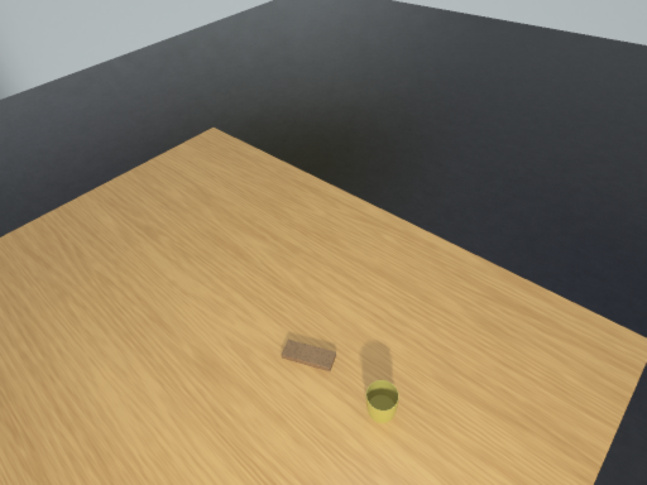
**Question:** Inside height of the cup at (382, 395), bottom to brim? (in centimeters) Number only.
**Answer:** 4

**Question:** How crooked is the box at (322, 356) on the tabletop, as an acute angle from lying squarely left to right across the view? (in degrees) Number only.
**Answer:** 19

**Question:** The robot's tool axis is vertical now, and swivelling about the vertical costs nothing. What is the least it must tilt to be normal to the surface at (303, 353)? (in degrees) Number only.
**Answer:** 1

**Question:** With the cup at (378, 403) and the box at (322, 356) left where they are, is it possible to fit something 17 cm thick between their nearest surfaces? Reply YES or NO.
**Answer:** NO

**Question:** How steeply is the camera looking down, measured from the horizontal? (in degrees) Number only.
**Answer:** 44

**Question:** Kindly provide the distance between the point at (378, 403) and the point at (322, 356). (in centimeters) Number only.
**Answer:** 13

